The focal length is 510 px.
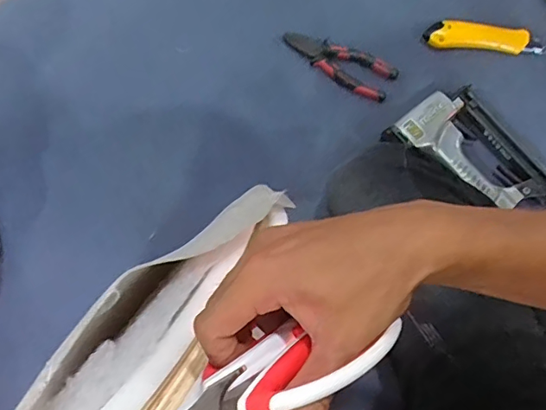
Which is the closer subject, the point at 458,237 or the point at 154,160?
the point at 458,237

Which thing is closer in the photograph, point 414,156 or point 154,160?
point 414,156

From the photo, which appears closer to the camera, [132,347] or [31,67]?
[132,347]

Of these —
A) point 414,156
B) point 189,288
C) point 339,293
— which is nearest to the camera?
point 339,293

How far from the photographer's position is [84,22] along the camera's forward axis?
27.09 inches

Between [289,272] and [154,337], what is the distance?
0.097 metres

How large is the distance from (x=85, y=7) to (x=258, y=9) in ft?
0.788

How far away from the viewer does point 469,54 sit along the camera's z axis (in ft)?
2.226

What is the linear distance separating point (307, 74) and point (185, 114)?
0.169 meters

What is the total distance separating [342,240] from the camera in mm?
254

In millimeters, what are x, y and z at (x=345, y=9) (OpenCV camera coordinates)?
(94, -255, 662)

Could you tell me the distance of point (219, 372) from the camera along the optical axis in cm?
26.6

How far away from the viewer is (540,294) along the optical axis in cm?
27.3

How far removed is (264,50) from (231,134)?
0.445 ft

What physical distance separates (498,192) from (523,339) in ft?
0.655

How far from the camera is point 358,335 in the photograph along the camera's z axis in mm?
245

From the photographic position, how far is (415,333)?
487 mm

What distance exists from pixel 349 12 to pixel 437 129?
0.195 m

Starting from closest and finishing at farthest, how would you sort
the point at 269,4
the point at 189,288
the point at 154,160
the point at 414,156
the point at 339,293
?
the point at 339,293 → the point at 189,288 → the point at 414,156 → the point at 154,160 → the point at 269,4

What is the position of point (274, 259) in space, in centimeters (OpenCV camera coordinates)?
(0.1, 2.7, 25.4)

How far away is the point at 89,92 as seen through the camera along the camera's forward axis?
0.652 meters

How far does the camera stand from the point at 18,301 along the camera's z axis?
1.992 ft

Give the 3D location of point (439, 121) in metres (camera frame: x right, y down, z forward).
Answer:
(0.200, -0.100, 0.608)
